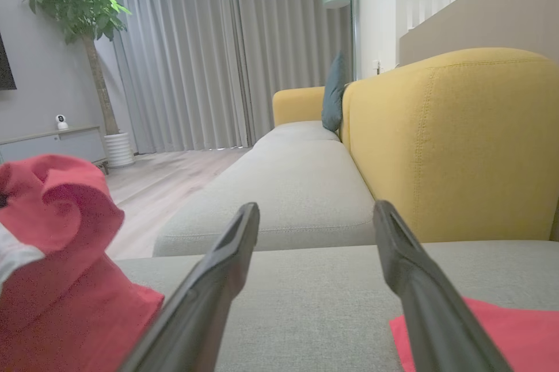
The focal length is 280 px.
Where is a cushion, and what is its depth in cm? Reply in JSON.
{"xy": [300, 178], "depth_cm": 86.9}
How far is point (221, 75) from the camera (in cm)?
356.5
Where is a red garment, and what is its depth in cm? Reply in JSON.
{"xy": [47, 310], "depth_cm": 17.3}
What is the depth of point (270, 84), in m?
3.602
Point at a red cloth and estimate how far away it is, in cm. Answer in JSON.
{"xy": [548, 341], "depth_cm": 21.6}
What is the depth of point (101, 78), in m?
2.993
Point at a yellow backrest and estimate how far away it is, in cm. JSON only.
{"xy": [456, 128], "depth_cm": 49.7}
